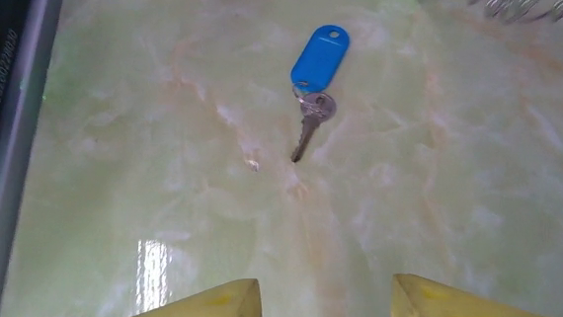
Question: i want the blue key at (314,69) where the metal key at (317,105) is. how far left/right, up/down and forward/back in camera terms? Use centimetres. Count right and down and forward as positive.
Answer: 0.2, 2.0, -0.6

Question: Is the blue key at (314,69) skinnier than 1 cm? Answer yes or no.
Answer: no

